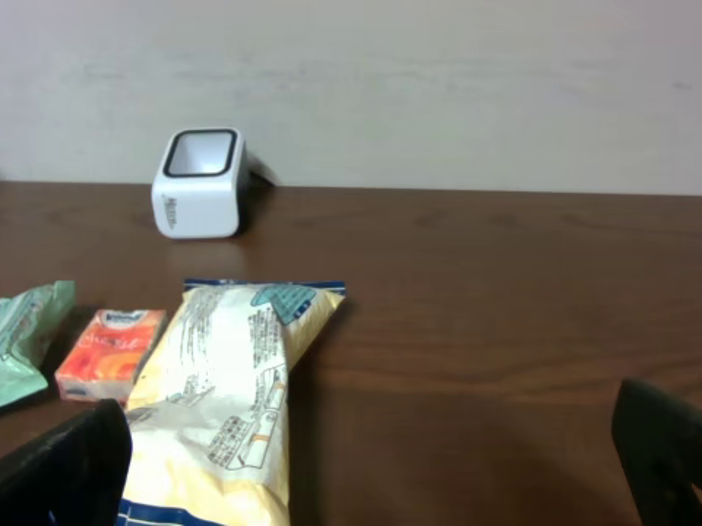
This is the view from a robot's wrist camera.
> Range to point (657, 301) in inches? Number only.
15.2
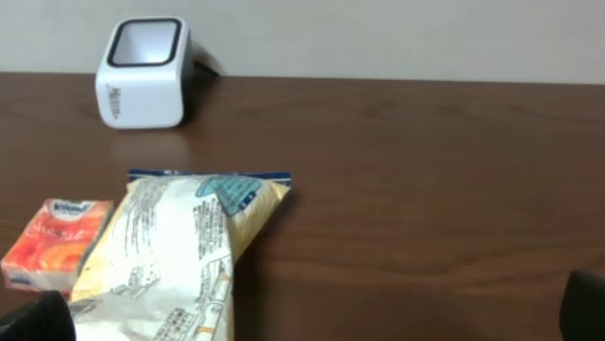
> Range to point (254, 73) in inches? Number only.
23.8
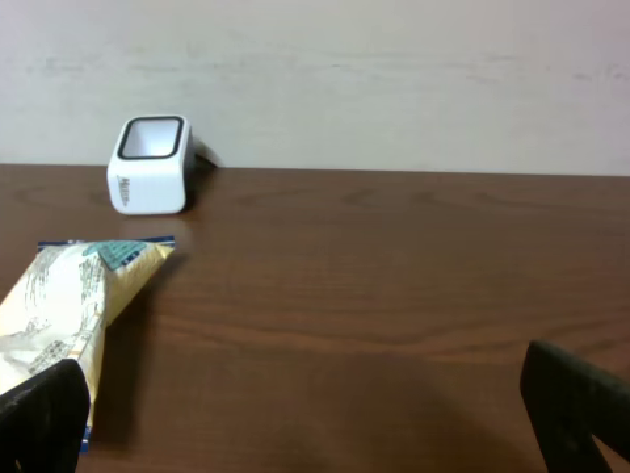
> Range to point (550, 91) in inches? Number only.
20.9
